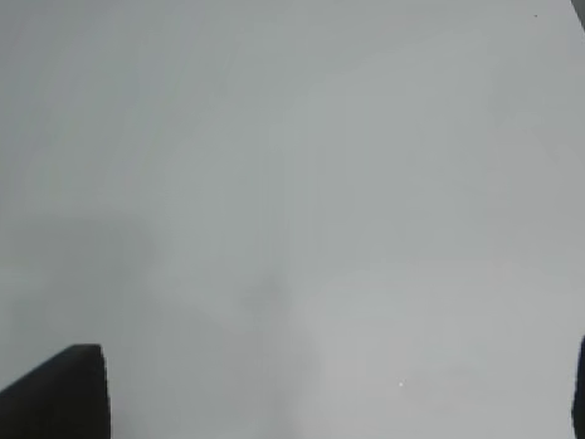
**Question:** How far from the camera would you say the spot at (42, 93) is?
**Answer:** 55.7 cm

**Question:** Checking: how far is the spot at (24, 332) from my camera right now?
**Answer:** 43.3 cm

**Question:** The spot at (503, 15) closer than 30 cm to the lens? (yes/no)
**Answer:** No

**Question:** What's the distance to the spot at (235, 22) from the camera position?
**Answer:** 59.6 cm

